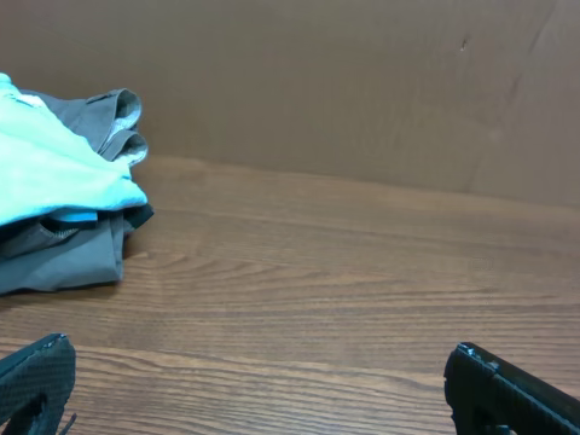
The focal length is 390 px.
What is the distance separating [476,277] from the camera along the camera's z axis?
0.451 metres

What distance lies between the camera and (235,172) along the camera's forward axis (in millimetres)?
582

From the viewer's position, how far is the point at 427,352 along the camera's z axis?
338 millimetres

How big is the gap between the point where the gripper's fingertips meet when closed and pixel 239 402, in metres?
0.193

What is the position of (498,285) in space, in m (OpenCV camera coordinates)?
(0.228, 0.075, 0.444)

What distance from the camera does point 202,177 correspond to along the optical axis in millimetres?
547

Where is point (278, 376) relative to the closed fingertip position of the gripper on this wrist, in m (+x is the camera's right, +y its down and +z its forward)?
(-0.001, 0.083, 0.193)

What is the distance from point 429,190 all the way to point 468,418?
59.8cm

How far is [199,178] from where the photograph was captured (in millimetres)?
542

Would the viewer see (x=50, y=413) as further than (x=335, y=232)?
No

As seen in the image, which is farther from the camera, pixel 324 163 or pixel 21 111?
pixel 324 163

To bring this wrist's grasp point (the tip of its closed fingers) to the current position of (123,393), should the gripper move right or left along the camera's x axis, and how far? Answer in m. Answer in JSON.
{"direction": "left", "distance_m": 0.103}

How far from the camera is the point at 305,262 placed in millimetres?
416

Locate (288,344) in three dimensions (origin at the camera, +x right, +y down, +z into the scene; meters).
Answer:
(-0.002, 0.102, 0.315)

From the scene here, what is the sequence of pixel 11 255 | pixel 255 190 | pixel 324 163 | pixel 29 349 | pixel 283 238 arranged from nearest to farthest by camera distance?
pixel 29 349
pixel 11 255
pixel 283 238
pixel 255 190
pixel 324 163

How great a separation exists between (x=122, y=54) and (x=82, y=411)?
1.480 feet

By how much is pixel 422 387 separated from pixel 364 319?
7.3cm

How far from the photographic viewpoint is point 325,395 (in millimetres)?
282

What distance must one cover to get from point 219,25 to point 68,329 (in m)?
0.407

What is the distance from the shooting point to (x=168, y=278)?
355 millimetres

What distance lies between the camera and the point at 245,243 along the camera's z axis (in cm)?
42.7

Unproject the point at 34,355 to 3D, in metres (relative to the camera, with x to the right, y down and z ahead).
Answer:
(-0.053, 0.028, 0.077)

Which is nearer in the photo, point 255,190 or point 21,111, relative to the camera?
point 21,111

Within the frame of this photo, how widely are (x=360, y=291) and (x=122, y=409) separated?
0.772 feet

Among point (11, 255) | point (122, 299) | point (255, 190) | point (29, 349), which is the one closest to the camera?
point (29, 349)

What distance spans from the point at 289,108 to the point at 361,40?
131 millimetres

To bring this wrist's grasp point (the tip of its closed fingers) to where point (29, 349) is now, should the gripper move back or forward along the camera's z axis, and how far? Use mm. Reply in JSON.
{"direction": "back", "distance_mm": 17}
